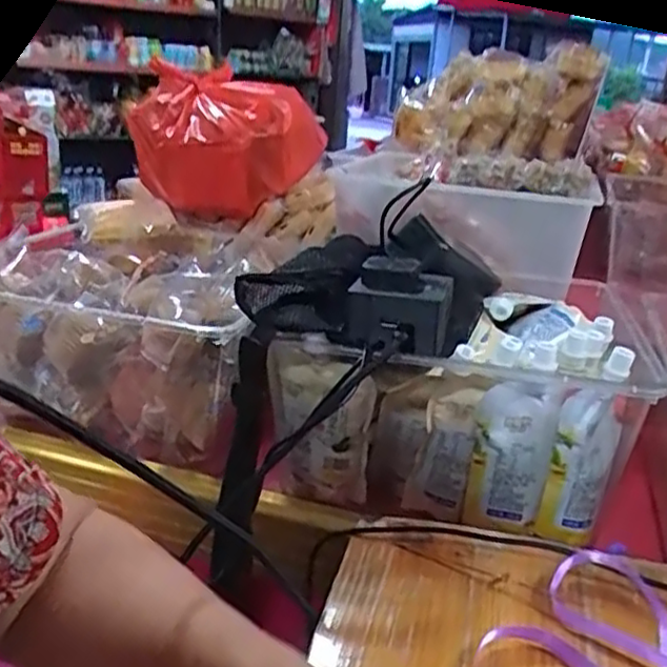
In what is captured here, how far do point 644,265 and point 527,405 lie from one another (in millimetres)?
701

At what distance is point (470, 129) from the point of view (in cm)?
105.8

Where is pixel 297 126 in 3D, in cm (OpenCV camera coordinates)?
(-4.5, -25.7, 88.7)

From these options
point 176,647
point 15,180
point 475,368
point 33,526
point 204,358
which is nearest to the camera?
point 176,647

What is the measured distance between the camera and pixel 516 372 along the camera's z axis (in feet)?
1.63

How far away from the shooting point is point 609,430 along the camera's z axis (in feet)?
1.76

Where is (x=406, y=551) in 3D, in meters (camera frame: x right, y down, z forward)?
(0.046, 0.138, 0.453)

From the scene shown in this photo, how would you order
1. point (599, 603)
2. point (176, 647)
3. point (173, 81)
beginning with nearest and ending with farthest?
point (176, 647) < point (599, 603) < point (173, 81)

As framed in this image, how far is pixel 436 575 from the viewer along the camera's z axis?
0.44 meters

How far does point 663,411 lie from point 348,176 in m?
0.42

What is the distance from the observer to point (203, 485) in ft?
1.86

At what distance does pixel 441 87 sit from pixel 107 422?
2.363 feet

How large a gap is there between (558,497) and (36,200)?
2.16 meters

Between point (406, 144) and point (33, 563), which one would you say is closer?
point (33, 563)

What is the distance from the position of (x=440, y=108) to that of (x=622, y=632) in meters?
0.82

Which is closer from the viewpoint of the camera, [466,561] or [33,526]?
[33,526]

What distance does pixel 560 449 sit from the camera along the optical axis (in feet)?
1.68

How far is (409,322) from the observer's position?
1.671ft

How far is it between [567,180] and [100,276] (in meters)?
0.53

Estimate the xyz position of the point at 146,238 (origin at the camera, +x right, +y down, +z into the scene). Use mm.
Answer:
(-220, -112, 843)

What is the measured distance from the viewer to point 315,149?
0.93 meters

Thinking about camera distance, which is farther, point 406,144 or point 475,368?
point 406,144

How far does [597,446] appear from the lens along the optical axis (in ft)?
1.69
